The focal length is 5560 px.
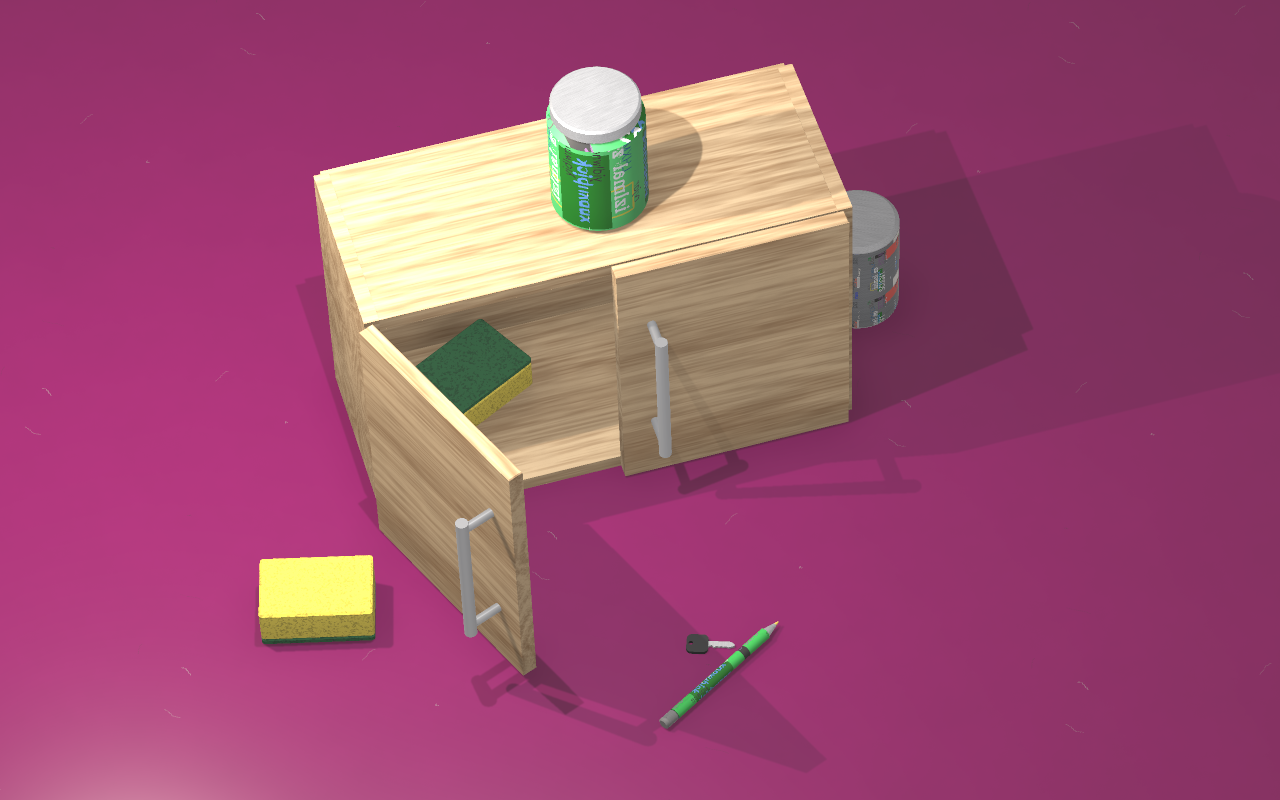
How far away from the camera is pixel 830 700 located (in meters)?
4.687

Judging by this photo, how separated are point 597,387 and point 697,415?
0.125 meters

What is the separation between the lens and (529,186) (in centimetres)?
470.1

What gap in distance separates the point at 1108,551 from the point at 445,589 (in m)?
0.570

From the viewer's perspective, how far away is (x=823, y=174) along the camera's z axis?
4700 millimetres

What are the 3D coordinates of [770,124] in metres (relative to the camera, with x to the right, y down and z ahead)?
(0.111, -0.235, 4.738)

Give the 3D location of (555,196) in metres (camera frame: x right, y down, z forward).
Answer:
(-0.071, -0.170, 4.659)

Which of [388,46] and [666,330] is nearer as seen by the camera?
[666,330]

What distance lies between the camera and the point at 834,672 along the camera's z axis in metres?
4.705

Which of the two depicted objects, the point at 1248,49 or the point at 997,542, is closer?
the point at 997,542

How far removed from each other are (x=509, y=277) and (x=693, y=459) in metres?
0.305

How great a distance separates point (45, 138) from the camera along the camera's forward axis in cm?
511.4

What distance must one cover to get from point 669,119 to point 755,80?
0.086m

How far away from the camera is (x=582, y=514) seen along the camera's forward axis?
4.820 m

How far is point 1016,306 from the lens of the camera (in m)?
4.955

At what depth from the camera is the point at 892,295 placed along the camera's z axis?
492.9cm
